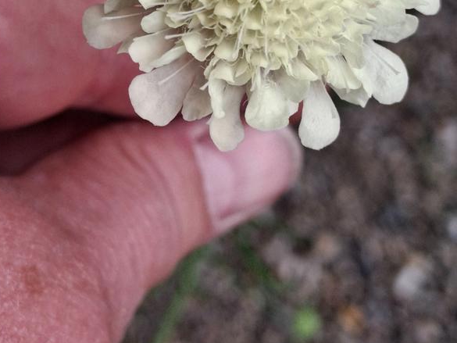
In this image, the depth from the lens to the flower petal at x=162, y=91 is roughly 21 cm.
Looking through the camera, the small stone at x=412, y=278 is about 31 cm away.
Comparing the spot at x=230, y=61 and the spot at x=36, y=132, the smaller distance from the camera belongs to the spot at x=230, y=61.
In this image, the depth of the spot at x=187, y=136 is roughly 26 cm.
